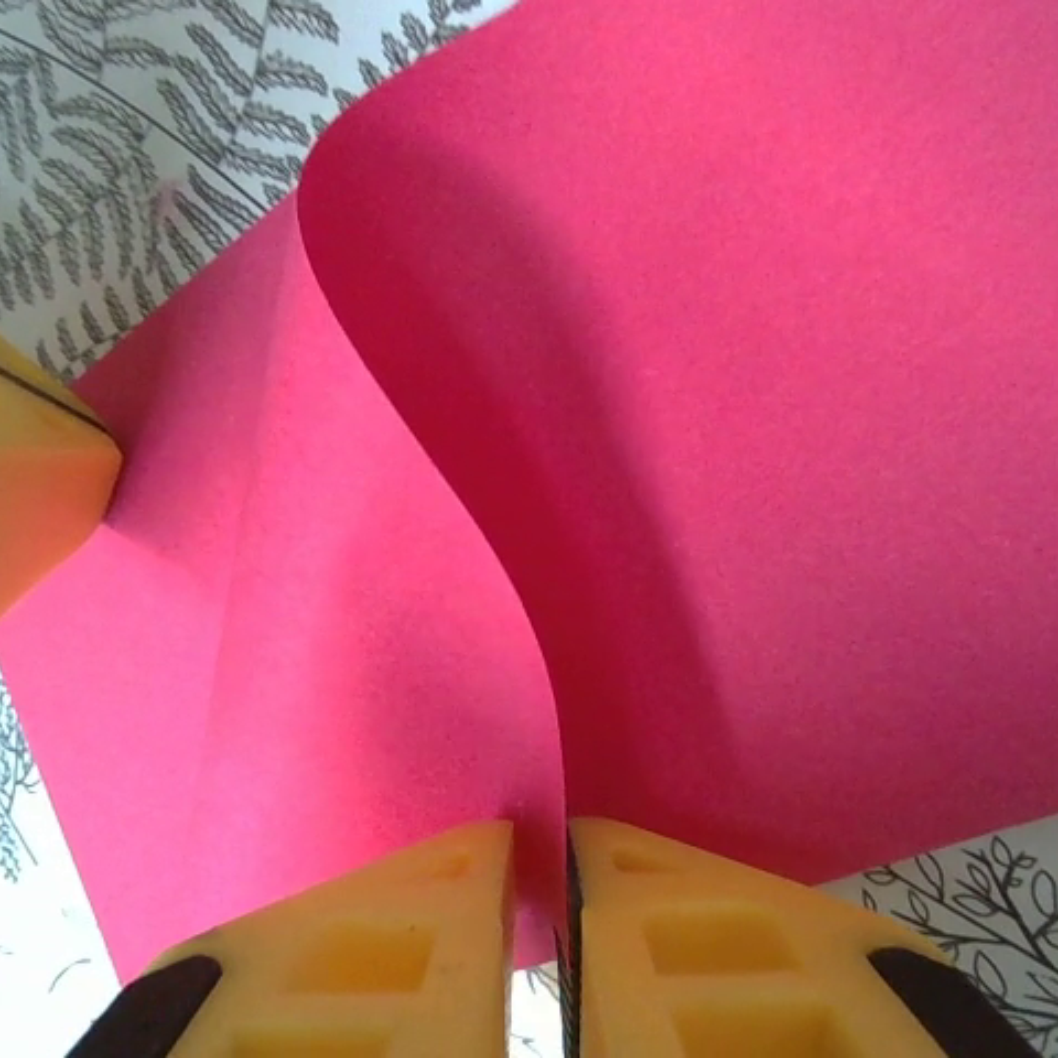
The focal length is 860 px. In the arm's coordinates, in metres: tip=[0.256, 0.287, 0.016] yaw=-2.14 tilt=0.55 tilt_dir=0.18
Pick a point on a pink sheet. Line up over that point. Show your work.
Pink sheet: pixel (794, 325)
Spot straight below the gripper: (555, 839)
Offset right in the image ≈ 0.027 m
Offset up in the image ≈ 0.055 m
Image right, in the arm's axes = (cos(yaw), sin(yaw)) = (cos(-2.14), sin(-2.14)) = (-0.539, -0.842)
Image up, in the arm's axes = (-sin(yaw), cos(yaw)) = (0.842, -0.539)
Move = offset right × image right + offset up × image up = 0.027 × (-0.539, -0.842) + 0.055 × (0.842, -0.539) = (0.032, -0.052) m
New position = tip + move = (0.256, 0.287) + (0.032, -0.052) = (0.288, 0.235) m
Distance to move = √(0.032² + (-0.052)²) = 0.061 m
Lined up already (within 0.02 m)? 0.061 ≥ 0.02, so no
